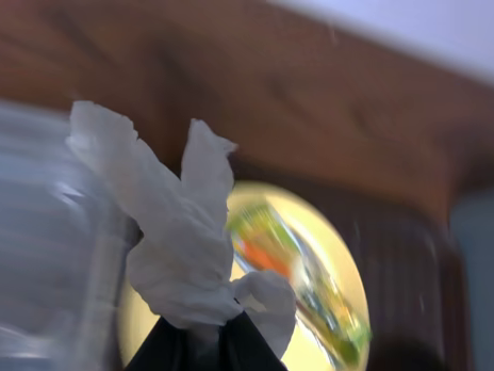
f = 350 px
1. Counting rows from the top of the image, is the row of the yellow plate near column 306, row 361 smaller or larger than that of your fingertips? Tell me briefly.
The row number is larger for the yellow plate near column 306, row 361.
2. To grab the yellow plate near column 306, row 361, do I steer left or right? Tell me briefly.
Pretty sure it's right.
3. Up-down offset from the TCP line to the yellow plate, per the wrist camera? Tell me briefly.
About 159 mm down.
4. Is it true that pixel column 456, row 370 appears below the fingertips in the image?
Yes.
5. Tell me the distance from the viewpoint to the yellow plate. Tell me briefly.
About 263 mm.
